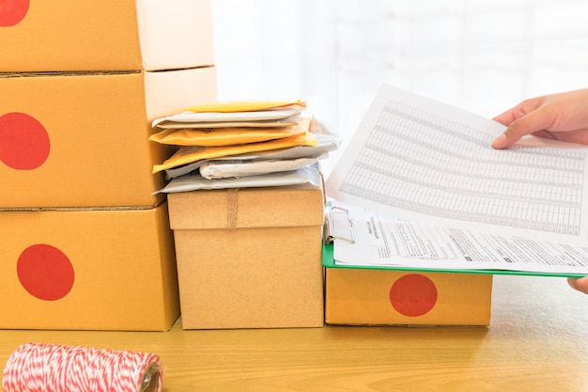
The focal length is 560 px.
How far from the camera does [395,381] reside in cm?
53

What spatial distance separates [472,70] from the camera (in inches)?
54.4

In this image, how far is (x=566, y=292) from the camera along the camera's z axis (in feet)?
2.39

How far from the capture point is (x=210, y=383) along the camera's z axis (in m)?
0.54

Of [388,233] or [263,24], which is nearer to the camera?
[388,233]

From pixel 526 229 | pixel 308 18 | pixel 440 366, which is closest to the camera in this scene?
pixel 440 366

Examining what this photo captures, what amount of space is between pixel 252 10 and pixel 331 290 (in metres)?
0.95

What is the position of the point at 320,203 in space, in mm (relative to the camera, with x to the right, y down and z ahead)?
(30, 8, 619)

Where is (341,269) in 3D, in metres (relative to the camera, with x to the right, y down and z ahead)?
(0.05, 0.08, 0.63)

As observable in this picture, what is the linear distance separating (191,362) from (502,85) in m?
1.12

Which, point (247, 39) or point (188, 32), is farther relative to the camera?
point (247, 39)

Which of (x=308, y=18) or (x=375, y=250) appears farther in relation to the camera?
(x=308, y=18)

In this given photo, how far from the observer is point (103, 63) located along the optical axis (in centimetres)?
59

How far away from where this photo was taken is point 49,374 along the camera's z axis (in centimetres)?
49

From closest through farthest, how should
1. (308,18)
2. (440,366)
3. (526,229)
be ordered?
(440,366), (526,229), (308,18)

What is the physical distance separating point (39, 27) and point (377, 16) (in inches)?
37.0

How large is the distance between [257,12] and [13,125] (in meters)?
0.88

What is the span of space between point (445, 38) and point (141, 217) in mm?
1005

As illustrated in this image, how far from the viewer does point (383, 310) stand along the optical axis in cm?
63

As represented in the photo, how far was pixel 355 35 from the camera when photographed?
54.1 inches

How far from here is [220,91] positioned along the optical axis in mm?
1449

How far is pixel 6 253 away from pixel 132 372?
28cm

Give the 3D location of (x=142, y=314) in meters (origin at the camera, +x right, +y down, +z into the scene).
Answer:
(-0.18, 0.14, 0.65)
